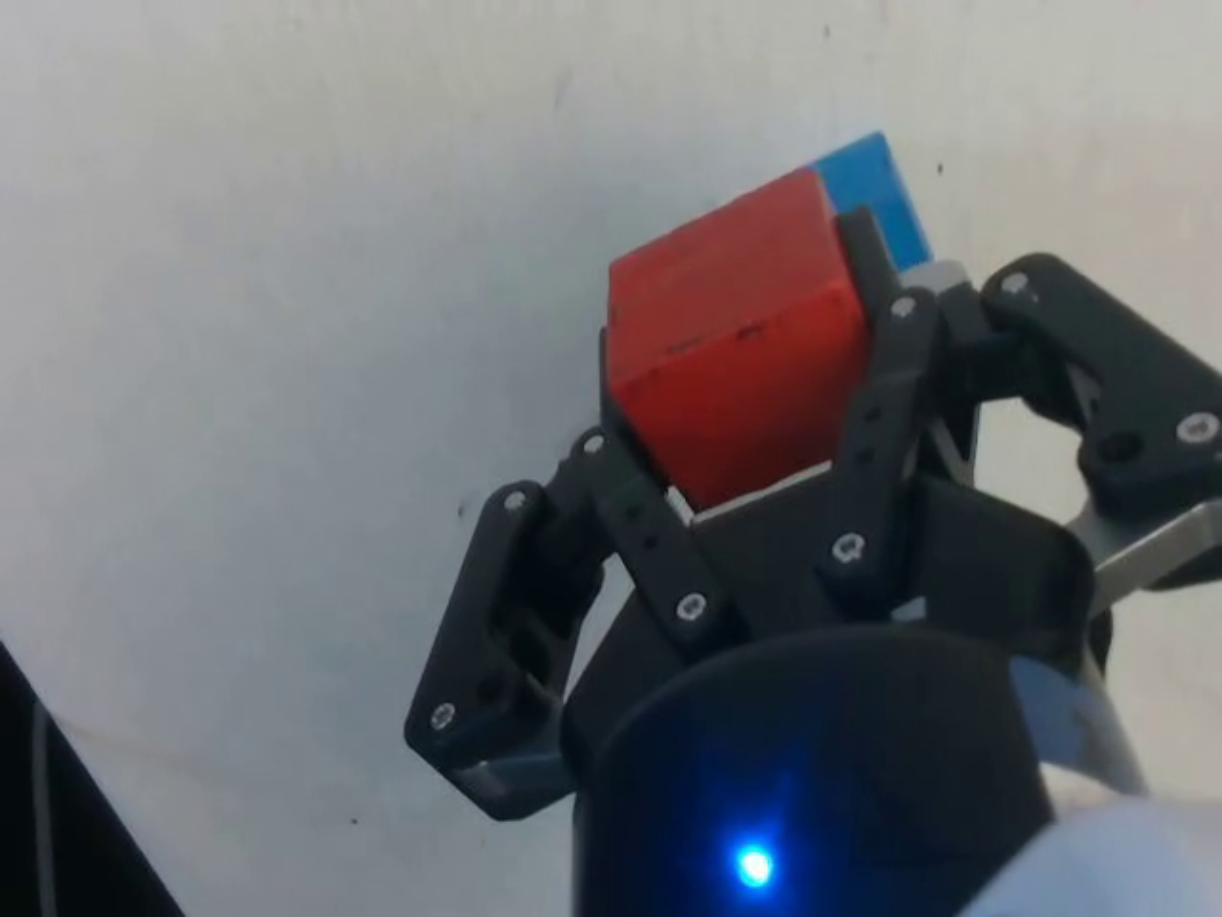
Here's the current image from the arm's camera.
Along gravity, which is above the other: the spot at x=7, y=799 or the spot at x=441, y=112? the spot at x=7, y=799
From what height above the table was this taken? 0.367 m
